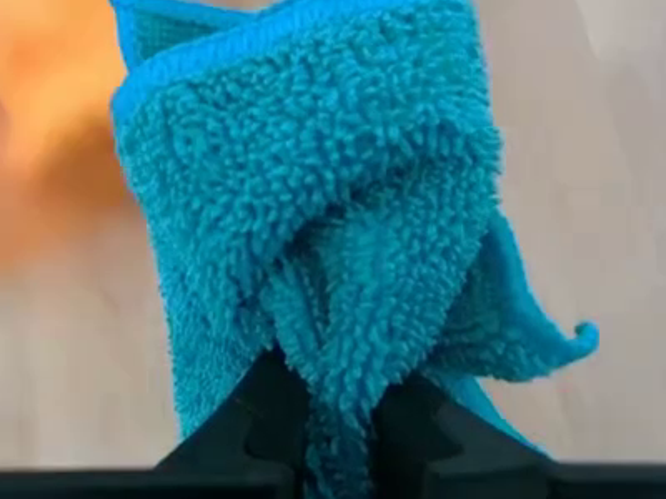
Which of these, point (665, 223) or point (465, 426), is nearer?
point (465, 426)

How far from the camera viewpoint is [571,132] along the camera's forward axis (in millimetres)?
221

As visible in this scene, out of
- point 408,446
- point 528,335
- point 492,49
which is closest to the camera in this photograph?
point 408,446

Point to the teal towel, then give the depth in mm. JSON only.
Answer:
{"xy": [323, 200], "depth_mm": 82}

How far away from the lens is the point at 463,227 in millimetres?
86

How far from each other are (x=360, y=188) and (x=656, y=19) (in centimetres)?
20.2

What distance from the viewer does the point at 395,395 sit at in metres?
0.08

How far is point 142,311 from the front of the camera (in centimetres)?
24.1

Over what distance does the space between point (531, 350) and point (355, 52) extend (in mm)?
57

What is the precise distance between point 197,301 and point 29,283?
20.8 centimetres

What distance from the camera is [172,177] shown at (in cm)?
8.4

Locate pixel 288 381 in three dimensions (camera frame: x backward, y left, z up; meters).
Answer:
(-0.081, 0.007, -0.020)

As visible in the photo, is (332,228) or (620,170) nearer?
(332,228)

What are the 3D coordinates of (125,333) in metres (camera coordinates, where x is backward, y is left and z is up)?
(-0.240, 0.096, -0.039)

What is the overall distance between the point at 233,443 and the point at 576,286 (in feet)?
0.58

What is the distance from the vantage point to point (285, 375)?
8.4 centimetres

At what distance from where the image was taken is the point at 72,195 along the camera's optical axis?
0.845 feet

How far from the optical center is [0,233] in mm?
264
